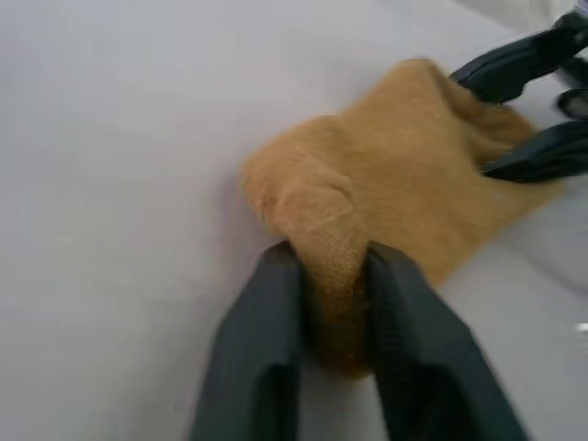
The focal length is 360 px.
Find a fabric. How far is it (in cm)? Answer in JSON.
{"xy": [384, 170], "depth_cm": 12.8}
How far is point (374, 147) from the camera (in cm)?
13.3
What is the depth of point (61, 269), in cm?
8.4
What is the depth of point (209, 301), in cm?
8.8
